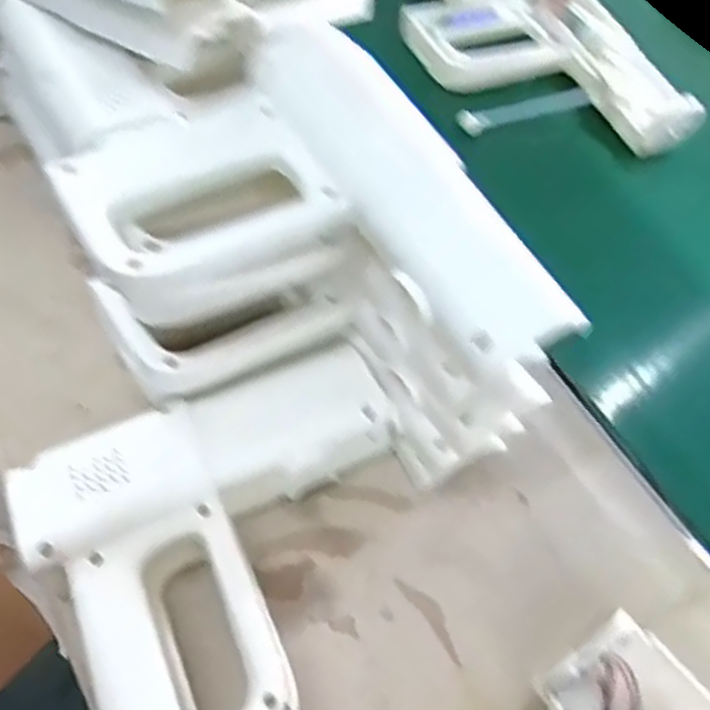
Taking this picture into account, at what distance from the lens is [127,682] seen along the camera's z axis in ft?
1.178

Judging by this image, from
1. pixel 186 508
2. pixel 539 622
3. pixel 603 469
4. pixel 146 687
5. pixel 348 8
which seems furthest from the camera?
pixel 348 8

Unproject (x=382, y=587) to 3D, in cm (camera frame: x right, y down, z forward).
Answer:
(1.5, 13.3, 44.0)

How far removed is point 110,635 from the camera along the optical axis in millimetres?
368

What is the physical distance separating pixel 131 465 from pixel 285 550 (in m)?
0.106

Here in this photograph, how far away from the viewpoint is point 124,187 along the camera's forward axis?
35.5 cm

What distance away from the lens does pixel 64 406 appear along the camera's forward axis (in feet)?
1.592

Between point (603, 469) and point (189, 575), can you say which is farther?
point (603, 469)

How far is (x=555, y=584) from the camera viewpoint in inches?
17.67

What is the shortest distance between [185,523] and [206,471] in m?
0.029

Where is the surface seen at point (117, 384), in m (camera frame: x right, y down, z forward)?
(-0.157, 0.019, 0.498)

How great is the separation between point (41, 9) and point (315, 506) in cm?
35.5

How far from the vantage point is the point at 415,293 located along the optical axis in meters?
0.355

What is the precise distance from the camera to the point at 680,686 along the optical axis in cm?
39.6

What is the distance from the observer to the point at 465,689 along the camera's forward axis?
0.417 m

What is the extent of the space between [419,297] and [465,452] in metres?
0.116

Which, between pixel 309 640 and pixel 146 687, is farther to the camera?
pixel 309 640

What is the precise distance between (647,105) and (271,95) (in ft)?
1.261

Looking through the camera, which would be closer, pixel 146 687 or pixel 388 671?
pixel 146 687

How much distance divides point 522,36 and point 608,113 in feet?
0.355

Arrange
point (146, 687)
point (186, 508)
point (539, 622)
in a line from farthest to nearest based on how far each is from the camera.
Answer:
1. point (539, 622)
2. point (186, 508)
3. point (146, 687)

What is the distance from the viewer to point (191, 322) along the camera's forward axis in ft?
1.357

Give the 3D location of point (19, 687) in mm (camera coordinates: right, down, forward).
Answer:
(-359, 355, 799)
